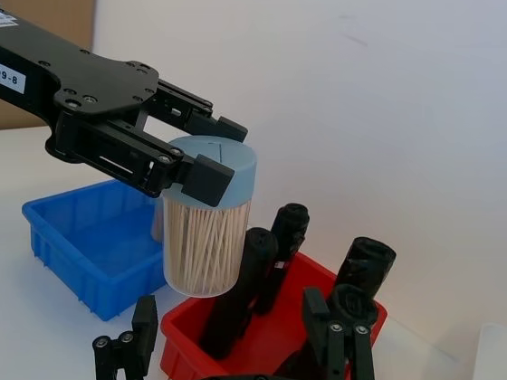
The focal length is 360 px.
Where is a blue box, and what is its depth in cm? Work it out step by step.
Location: (90, 231)
Endpoints: (47, 266), (152, 238)
Span in pixels = √((152 - 47)² + (266 - 238)²) = 109 px
Physical span ≈ 16.0 cm
Depth = focal length · physical span / span in pixels = 360 · 16.0 / 109 = 52.8 cm
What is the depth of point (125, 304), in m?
0.42
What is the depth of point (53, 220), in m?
0.47
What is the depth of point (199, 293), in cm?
20.0
